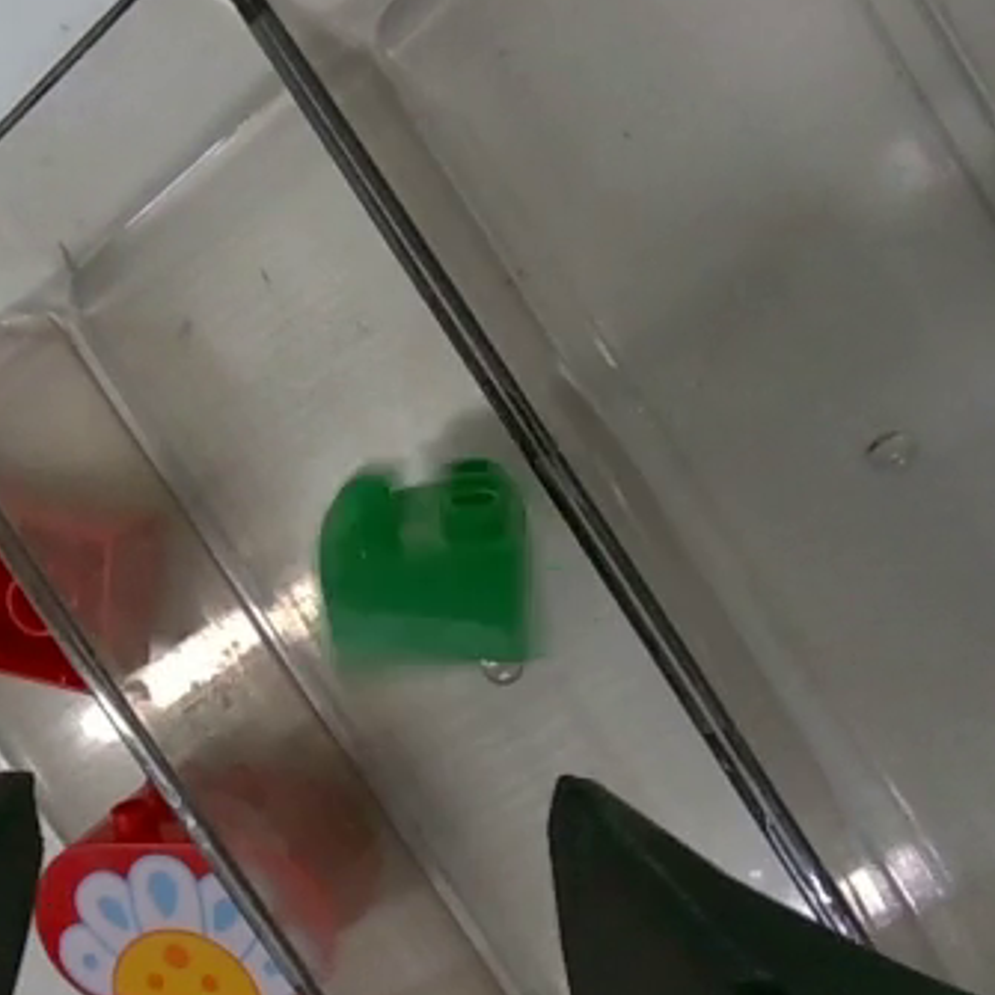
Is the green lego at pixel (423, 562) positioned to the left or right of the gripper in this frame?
Right
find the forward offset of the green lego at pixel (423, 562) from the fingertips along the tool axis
About 0.062 m
